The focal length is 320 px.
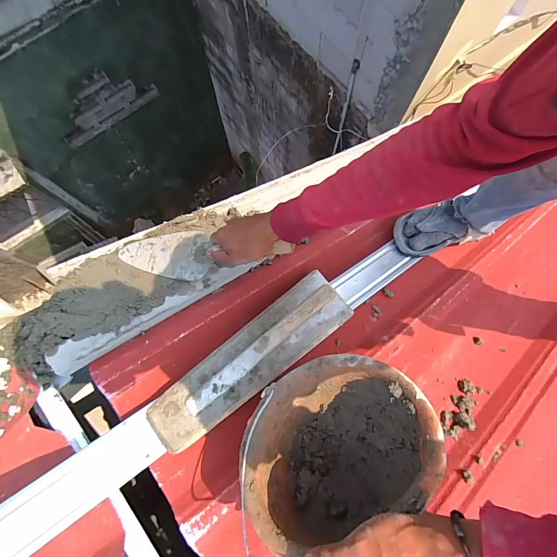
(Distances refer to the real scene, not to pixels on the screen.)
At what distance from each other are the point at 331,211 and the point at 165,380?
0.393 metres

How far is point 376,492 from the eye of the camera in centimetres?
43.0

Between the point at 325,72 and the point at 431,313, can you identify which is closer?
the point at 431,313

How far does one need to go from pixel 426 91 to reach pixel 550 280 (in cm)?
137.1

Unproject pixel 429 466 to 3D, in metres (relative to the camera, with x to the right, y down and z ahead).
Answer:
(0.171, 0.213, 0.357)

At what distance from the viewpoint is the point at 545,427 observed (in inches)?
27.67

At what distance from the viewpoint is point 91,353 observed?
1.601ft

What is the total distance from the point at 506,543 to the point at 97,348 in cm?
53.5

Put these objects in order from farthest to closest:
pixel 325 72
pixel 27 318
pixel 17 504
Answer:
pixel 325 72
pixel 27 318
pixel 17 504

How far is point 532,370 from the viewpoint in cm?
71.2

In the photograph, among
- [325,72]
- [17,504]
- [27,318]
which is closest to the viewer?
[17,504]

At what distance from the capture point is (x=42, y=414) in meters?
0.512

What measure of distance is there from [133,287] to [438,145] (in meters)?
0.486

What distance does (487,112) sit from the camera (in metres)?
0.243

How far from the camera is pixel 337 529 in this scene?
424mm

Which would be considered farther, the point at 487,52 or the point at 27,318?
the point at 487,52

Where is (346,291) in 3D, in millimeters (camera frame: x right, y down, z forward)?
(140, 28, 648)

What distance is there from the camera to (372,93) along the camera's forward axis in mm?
1970

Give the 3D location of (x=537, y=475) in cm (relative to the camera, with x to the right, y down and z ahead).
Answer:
(53.5, 40.6, 65.1)

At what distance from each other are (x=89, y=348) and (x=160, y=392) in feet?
0.437

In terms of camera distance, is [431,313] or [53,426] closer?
[53,426]

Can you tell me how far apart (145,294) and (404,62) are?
180.1 cm

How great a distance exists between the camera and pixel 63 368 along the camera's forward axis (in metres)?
0.473
